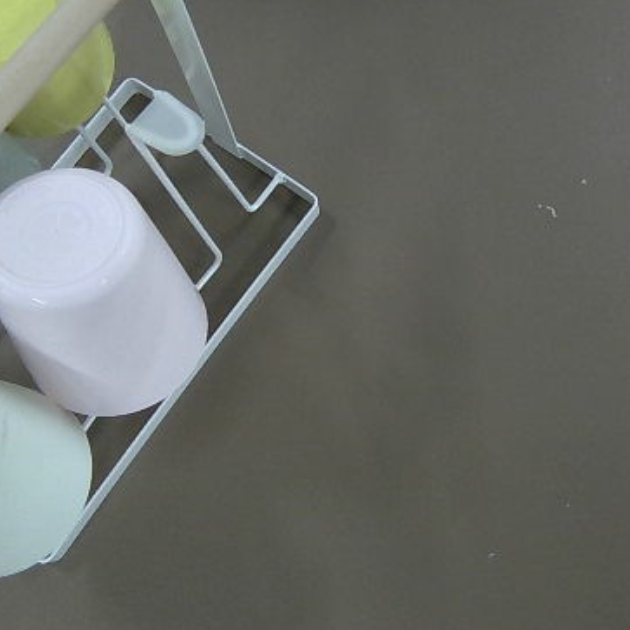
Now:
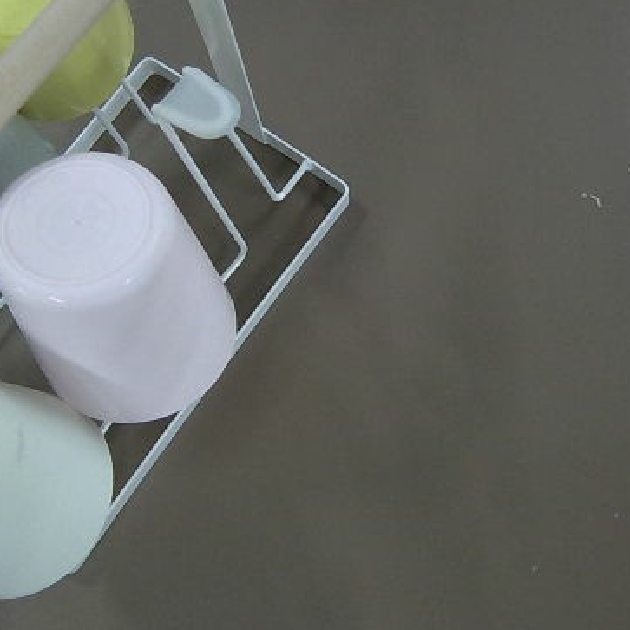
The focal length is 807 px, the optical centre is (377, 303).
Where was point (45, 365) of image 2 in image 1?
[28, 362]
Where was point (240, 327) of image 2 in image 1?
[214, 329]
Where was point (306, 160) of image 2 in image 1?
[278, 173]
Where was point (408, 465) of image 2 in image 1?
[373, 460]
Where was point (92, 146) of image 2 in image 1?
[77, 161]
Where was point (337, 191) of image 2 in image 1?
[307, 202]
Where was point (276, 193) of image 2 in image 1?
[250, 204]
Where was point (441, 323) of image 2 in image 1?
[405, 326]
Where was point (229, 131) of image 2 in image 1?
[199, 147]
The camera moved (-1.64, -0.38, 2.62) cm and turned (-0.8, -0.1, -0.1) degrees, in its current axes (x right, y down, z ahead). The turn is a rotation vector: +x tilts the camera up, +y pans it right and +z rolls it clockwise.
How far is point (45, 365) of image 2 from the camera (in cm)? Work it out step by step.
Match in image 1: (28, 362)
Lens distortion: small
Corrected for the turn = (28, 362) rotated by (0.8, 0.1, 0.1) degrees = (30, 350)
Shift in x = 30 - 45 = -15 px
Pixels from centre = 30 - 377 = -347 px
Depth = (focal length * move right - pixels from centre * move ahead) / shift = (807 * (-1.64) - (-347) * 2.62) / (-15) = (-1323.48 - (-909.14)) / (-15) = -414.34 / (-15) = 27.6 cm
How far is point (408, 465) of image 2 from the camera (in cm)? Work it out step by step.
Match in image 1: (373, 460)
Lens distortion: small
Corrected for the turn = (373, 460) rotated by (0.8, 0.1, 0.1) degrees = (374, 448)
Shift in x = 374 - 408 = -34 px
Pixels from centre = 374 - 377 = -3 px
Depth = (focal length * move right - pixels from centre * move ahead) / shift = (807 * (-1.64) - (-3) * 2.62) / (-34) = (-1323.48 - (-7.86)) / (-34) = -1315.62 / (-34) = 38.7 cm
